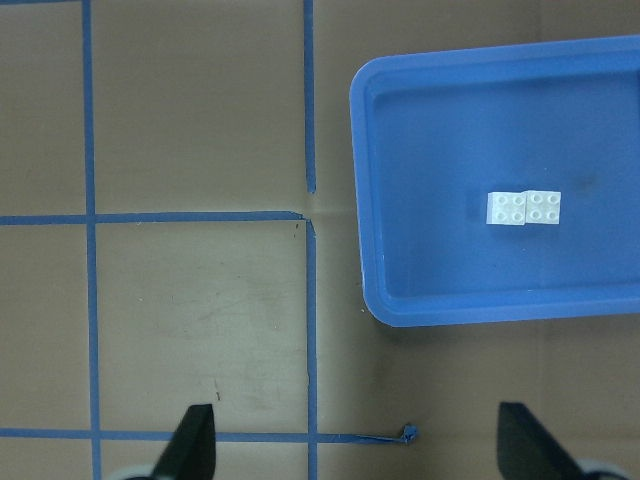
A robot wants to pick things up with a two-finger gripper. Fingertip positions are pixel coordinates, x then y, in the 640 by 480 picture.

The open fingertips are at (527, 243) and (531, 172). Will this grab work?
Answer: Yes

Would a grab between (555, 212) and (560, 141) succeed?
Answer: No

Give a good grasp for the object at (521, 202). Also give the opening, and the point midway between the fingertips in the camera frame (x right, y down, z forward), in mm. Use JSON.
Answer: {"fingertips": [[519, 181], [519, 233]], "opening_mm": 53, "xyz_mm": [200, -35, 471]}

